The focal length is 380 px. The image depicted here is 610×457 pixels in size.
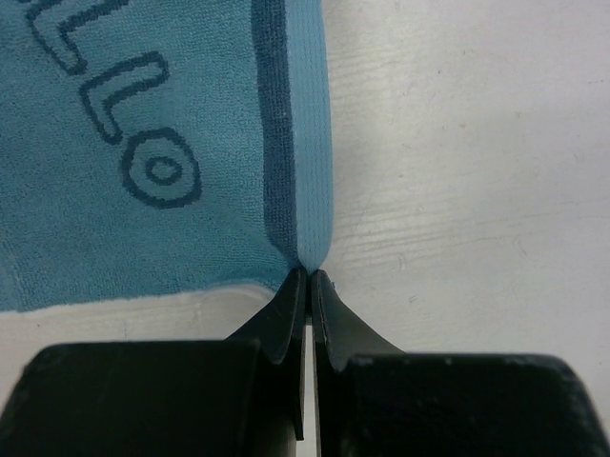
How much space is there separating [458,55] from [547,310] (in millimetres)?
141

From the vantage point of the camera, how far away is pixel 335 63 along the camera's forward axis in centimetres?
16.5

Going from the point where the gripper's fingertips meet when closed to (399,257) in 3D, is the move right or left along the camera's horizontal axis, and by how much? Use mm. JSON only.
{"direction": "right", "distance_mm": 45}

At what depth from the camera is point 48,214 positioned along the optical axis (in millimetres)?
177

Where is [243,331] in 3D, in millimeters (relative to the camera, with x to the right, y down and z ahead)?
(-16, 22, 86)

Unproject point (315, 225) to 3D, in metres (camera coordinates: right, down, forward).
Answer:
(0.001, -0.004, 0.172)

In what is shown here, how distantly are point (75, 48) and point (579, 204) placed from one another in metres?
0.25

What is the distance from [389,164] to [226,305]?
0.11m

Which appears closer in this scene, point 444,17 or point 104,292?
point 444,17

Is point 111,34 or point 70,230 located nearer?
point 111,34

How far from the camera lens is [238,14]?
0.506ft

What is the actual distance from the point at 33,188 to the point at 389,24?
17.9cm

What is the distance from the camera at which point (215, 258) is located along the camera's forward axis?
0.601 ft

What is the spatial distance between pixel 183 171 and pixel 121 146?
0.03 meters

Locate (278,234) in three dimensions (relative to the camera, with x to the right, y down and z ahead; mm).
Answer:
(-16, 0, 173)

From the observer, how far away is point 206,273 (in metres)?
0.19

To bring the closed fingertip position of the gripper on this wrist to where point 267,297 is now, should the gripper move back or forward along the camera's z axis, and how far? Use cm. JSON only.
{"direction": "forward", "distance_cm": 4.1}

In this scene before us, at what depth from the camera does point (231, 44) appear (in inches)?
6.24

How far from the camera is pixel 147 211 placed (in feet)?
0.58

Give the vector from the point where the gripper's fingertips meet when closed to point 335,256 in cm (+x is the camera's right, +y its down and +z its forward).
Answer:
(1.2, -0.7, 3.7)

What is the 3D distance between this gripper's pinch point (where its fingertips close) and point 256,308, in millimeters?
54

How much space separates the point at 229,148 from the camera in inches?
6.67

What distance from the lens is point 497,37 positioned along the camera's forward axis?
0.17 m

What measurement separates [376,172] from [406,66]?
0.161 ft
